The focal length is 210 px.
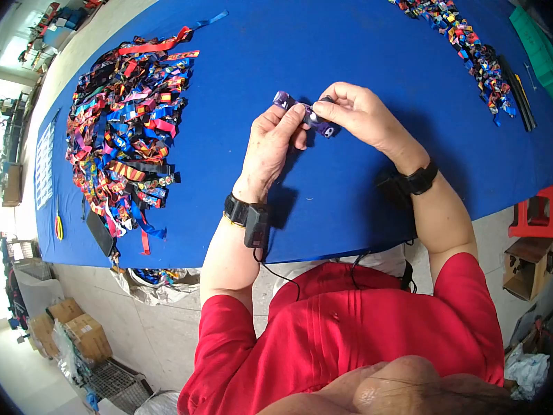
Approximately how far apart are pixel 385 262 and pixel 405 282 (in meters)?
0.068

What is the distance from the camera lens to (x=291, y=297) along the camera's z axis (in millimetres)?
435

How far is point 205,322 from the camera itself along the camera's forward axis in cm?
28.8

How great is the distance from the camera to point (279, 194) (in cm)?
37.2

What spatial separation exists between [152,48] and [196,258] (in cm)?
59.0

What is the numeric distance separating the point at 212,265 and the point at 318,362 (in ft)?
0.749

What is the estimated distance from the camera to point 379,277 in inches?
15.69

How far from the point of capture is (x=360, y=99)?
0.236 m

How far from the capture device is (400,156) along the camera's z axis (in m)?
0.239

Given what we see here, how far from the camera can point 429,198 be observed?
253 millimetres

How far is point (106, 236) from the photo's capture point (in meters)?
0.467

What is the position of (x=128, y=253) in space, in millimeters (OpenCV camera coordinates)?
(-400, 126, 463)

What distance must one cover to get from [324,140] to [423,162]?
6.86 inches

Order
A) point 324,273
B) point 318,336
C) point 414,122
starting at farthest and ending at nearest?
1. point 324,273
2. point 414,122
3. point 318,336

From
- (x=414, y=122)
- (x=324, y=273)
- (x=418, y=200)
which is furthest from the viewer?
(x=324, y=273)

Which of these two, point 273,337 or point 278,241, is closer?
point 273,337

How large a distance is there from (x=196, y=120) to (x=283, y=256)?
32.8 centimetres

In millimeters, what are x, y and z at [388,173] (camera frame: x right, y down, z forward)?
(198, -59, 335)

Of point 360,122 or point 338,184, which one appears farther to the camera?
point 338,184

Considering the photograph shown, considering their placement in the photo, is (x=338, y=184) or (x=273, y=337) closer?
(x=273, y=337)

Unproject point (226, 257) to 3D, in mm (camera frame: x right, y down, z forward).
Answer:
(-79, 81, 329)

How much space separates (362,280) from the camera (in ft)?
1.295

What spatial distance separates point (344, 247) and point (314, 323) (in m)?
0.166
